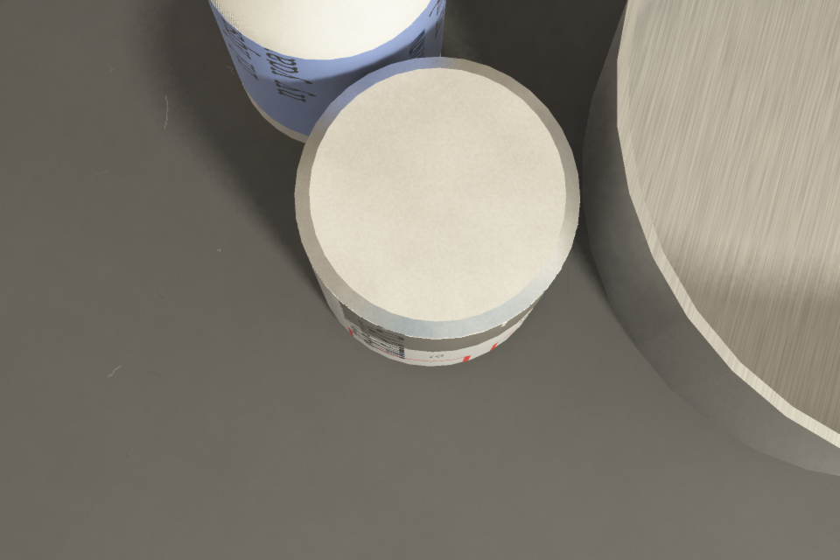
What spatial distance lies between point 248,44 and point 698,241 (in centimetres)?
17.4

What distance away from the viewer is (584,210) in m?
0.548

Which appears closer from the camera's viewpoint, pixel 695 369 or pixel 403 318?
pixel 403 318

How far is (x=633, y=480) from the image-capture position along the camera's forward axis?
53.8 cm

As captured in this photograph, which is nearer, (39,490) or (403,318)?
(403,318)

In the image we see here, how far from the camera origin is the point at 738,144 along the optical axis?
547 millimetres

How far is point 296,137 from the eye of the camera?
54.6 centimetres

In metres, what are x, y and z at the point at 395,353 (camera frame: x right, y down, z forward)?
(-0.007, 0.022, 0.509)

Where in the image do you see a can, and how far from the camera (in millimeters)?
[436, 207], 436 millimeters

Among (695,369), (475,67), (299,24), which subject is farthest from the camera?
(695,369)

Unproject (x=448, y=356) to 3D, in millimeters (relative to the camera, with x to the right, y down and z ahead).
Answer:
(8, 23, 500)

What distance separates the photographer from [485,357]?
54.2 cm

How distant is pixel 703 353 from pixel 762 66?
14.3cm

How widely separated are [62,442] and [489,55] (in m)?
0.185

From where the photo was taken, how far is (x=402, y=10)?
41.7 centimetres

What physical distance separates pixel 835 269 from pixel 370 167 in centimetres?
18.1

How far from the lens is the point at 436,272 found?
17.09 inches

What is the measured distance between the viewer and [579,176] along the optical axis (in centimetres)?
54.9
